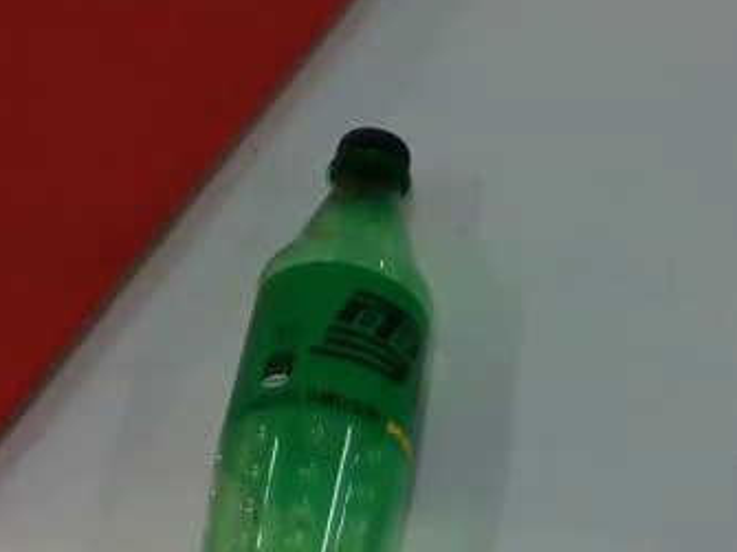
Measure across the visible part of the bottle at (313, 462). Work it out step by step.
Actual size ~ 6.0 cm
Opposite edges: (220, 438), (410, 488)
Size in the image = sqrt((410 - 220)**2 + (488 - 438)**2) = 196 px
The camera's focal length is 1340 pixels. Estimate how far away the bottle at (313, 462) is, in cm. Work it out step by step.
Distance = focal length * actual size / size in the image = 1340 * 6.0 / 196 = 41.0 cm
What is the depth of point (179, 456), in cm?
46.7
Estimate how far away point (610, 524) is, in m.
0.45
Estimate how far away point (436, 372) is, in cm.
48.7
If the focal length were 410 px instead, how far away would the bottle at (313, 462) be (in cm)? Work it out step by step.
Distance = focal length * actual size / size in the image = 410 * 6.0 / 196 = 12.6 cm
